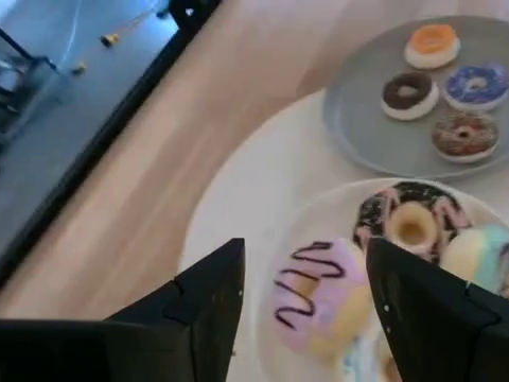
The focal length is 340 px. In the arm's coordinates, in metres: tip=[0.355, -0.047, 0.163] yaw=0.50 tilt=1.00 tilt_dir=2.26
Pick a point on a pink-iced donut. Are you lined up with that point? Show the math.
Pink-iced donut: pixel (321, 302)
Spot straight below the gripper: (341, 338)
Offset right in the image ~ -0.008 m
Offset up in the image ~ 0.019 m
Image right, in the arm's axes = (cos(yaw), sin(yaw)) = (cos(0.50), sin(0.50)) = (0.878, 0.479)
Image up, in the arm's axes = (-sin(yaw), cos(yaw)) = (-0.479, 0.878)
Move = offset right * image right + offset up * image up = -0.008 * (0.878, 0.479) + 0.019 * (-0.479, 0.878) = (-0.016, 0.013) m
Target = tip + move = (0.355, -0.047) + (-0.016, 0.013) = (0.339, -0.034) m
Length of the move = sqrt((-0.016)**2 + 0.013**2) = 0.021 m
Lined up (within 0.02 m)? 0.021 >= 0.02, so no
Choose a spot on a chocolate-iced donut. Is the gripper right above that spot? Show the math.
Chocolate-iced donut: pixel (411, 90)
Spot straight below the gripper: (341, 338)
Offset right in the image ~ 0.091 m
Offset up in the image ~ 0.213 m
Image right, in the arm's axes = (cos(yaw), sin(yaw)) = (cos(0.50), sin(0.50)) = (0.878, 0.479)
Image up, in the arm's axes = (-sin(yaw), cos(yaw)) = (-0.479, 0.878)
Move = offset right * image right + offset up * image up = 0.091 * (0.878, 0.479) + 0.213 * (-0.479, 0.878) = (-0.022, 0.231) m
Target = tip + move = (0.355, -0.047) + (-0.022, 0.231) = (0.333, 0.184) m
Length of the move = sqrt((-0.022)**2 + 0.231**2) = 0.232 m
Lined up (within 0.02 m)? 0.232 >= 0.02, so no
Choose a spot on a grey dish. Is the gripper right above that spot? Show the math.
Grey dish: pixel (385, 142)
Spot straight below the gripper: (341, 338)
Offset right in the image ~ 0.060 m
Offset up in the image ~ 0.176 m
Image right, in the arm's axes = (cos(yaw), sin(yaw)) = (cos(0.50), sin(0.50)) = (0.878, 0.479)
Image up, in the arm's axes = (-sin(yaw), cos(yaw)) = (-0.479, 0.878)
Move = offset right * image right + offset up * image up = 0.060 * (0.878, 0.479) + 0.176 * (-0.479, 0.878) = (-0.032, 0.183) m
Target = tip + move = (0.355, -0.047) + (-0.032, 0.183) = (0.323, 0.136) m
Length of the move = sqrt((-0.032)**2 + 0.183**2) = 0.186 m
Lined up (within 0.02 m)? 0.186 >= 0.02, so no
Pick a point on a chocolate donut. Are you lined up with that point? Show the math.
Chocolate donut: pixel (466, 134)
Spot straight below the gripper: (341, 338)
Offset right in the image ~ 0.118 m
Offset up in the image ~ 0.152 m
Image right, in the arm's axes = (cos(yaw), sin(yaw)) = (cos(0.50), sin(0.50)) = (0.878, 0.479)
Image up, in the arm's axes = (-sin(yaw), cos(yaw)) = (-0.479, 0.878)
Move = offset right * image right + offset up * image up = 0.118 * (0.878, 0.479) + 0.152 * (-0.479, 0.878) = (0.031, 0.190) m
Target = tip + move = (0.355, -0.047) + (0.031, 0.190) = (0.386, 0.143) m
Length of the move = sqrt(0.031**2 + 0.190**2) = 0.193 m
Lined up (within 0.02 m)? 0.193 >= 0.02, so no
